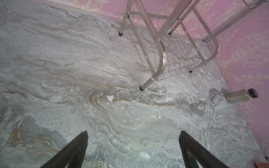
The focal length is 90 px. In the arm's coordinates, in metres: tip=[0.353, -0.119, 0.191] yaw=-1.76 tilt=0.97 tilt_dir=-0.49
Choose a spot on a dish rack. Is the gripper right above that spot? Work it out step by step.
Dish rack: at (160, 58)
Where the gripper would land: (105, 133)
Error right in the picture ≈ 0.089 m
Error up in the picture ≈ 0.148 m
Picture right, in the arm's axes = (cos(yaw), sin(yaw)) = (cos(-1.76), sin(-1.76)) = (-0.188, -0.982)
Picture up, in the arm's axes = (-sin(yaw), cos(yaw)) = (0.982, -0.188)
Move = error right × picture right + error up × picture up = 0.089 × (-0.188, -0.982) + 0.148 × (0.982, -0.188) = (0.129, -0.115) m
Target = tip + move = (0.353, -0.119) + (0.129, -0.115) = (0.482, -0.234) m
Distance to move = √(0.129² + (-0.115)²) = 0.173 m
Lined up (within 0.02 m)? 0.173 ≥ 0.02, so no
